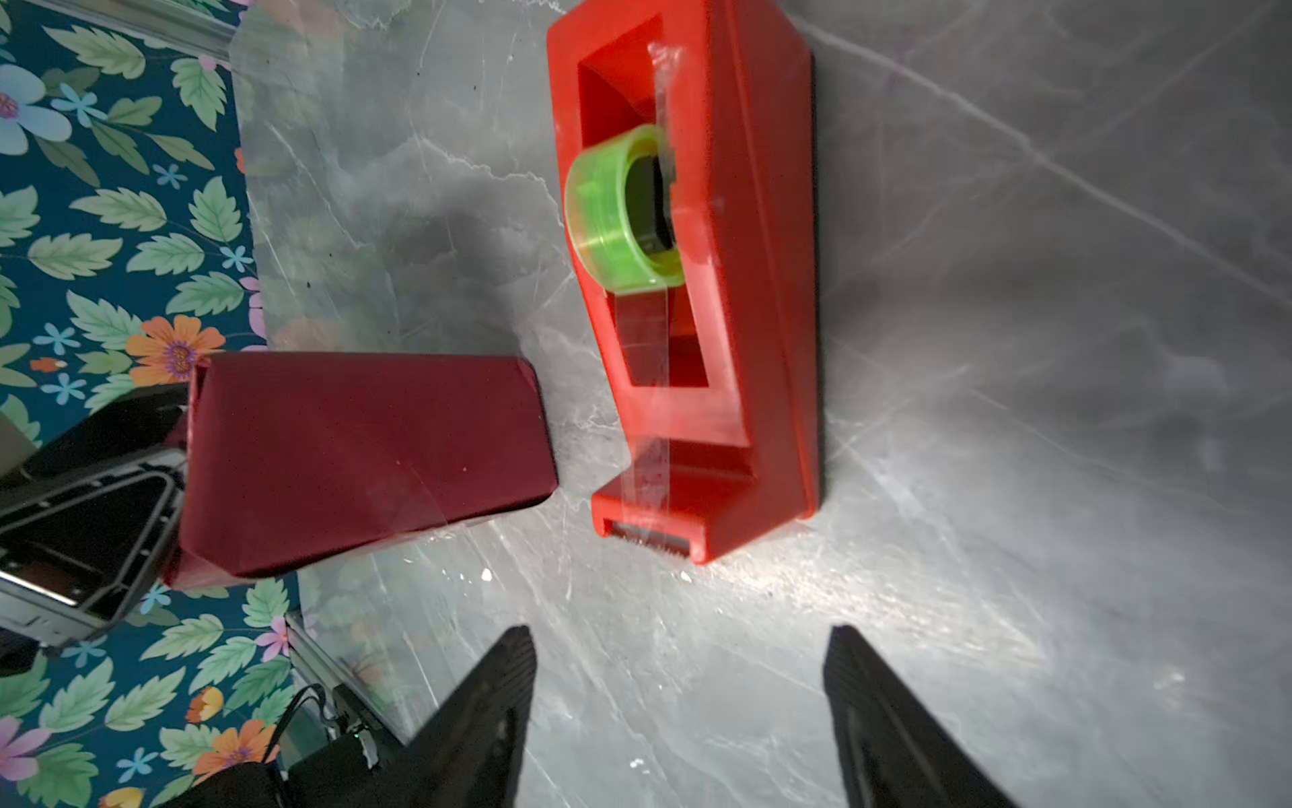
Tell me the width of the green roll in the real world.
[A] 5.0 centimetres
[B] 0.7 centimetres
[C] 1.3 centimetres
[D] 2.5 centimetres
Answer:
[D] 2.5 centimetres
What is the depth value of the red tape dispenser?
[A] 6.3 centimetres
[B] 18.4 centimetres
[C] 10.7 centimetres
Answer:
[C] 10.7 centimetres
What's the camera depth reading for the green roll?
[A] 5.5 centimetres
[B] 11.3 centimetres
Answer:
[B] 11.3 centimetres
How distant is the green roll seen at <621, 237> from the red tape dispenser seen at <679, 79>?
[A] 5.6 centimetres
[B] 3.7 centimetres
Answer:
[B] 3.7 centimetres
